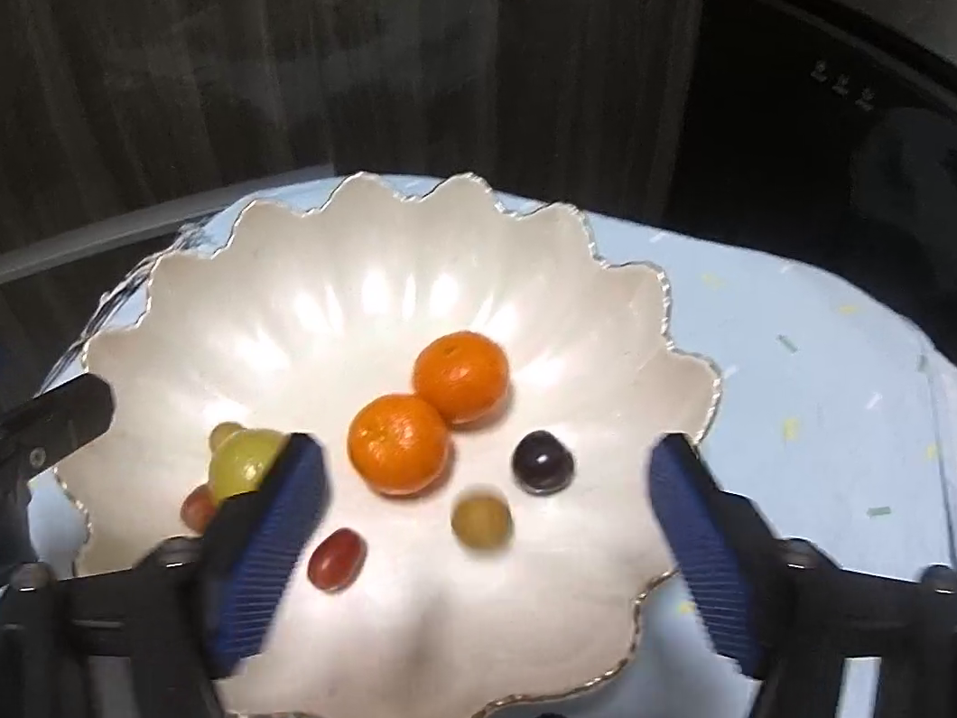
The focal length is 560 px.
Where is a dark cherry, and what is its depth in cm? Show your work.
Location: (541, 458)
Opposite edges: (519, 442), (564, 488)
Apparent size = √((564 − 519)² + (488 − 442)²) = 64 px
Actual size ≈ 2.9 cm
Depth = focal length × actual size ÷ apparent size = 560 × 2.9 ÷ 64 = 25.4 cm
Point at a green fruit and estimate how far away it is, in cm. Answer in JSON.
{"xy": [240, 462], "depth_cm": 19.9}
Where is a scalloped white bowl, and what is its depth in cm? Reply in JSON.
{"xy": [310, 315], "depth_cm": 30.6}
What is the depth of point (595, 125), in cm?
62.6
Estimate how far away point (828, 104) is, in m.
0.40
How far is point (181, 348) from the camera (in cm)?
26.2
